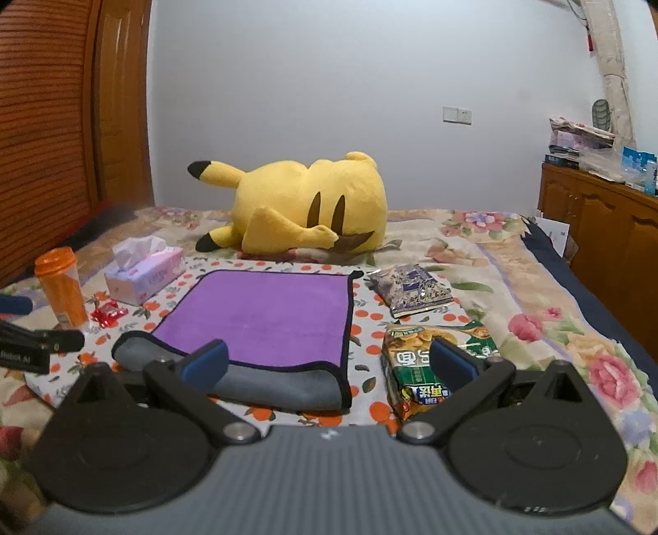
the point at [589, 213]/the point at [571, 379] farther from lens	The point at [589, 213].
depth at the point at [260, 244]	68.3 centimeters.
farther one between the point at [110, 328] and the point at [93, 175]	The point at [93, 175].
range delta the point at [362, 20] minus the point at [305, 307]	83.2 centimeters.
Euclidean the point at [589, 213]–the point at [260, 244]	148.7 centimeters.
